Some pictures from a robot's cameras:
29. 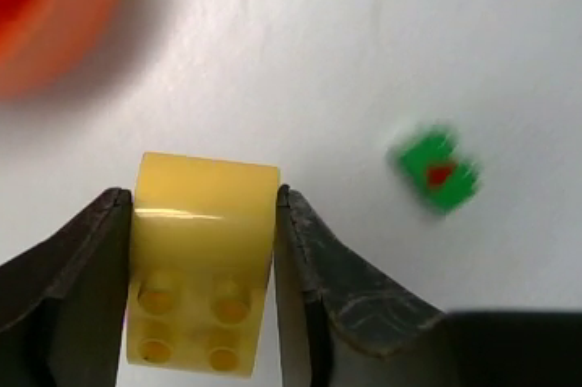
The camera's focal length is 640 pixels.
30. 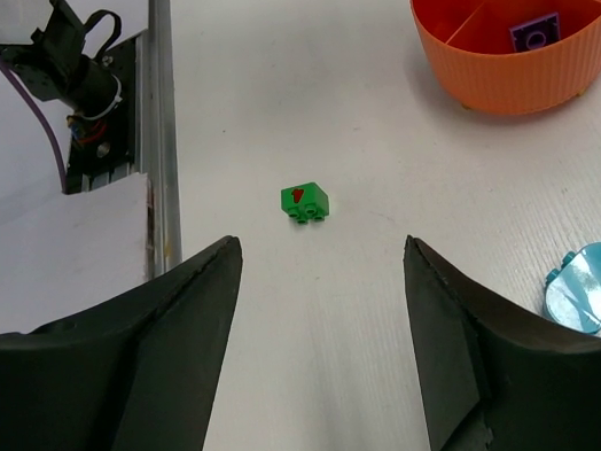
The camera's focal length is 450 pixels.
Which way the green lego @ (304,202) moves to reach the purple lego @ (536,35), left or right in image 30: right.
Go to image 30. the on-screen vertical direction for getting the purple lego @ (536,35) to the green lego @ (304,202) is down
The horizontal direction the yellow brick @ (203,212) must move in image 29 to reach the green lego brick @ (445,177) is right.
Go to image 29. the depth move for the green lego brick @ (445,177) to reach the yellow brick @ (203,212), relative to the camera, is closer
